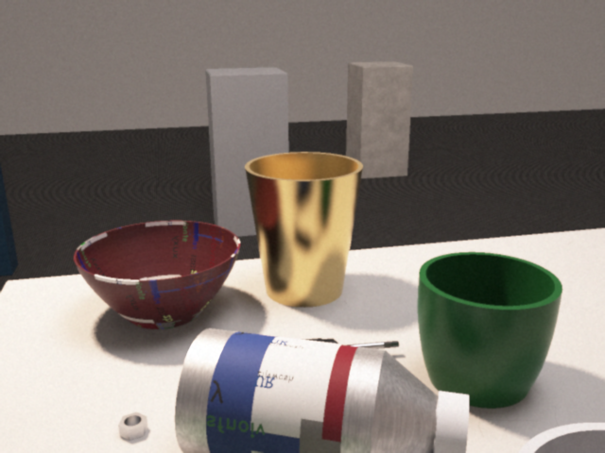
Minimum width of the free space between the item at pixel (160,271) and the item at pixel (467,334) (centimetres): 13
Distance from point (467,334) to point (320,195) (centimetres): 14
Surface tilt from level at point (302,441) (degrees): 82
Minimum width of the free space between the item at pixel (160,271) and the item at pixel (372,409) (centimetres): 7
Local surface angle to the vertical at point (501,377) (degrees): 11
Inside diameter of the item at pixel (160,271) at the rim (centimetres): 11
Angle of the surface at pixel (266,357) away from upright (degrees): 74
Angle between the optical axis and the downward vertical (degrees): 70
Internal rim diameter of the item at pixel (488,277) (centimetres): 7
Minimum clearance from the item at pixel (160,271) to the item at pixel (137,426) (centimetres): 8
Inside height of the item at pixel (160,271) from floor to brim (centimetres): 4
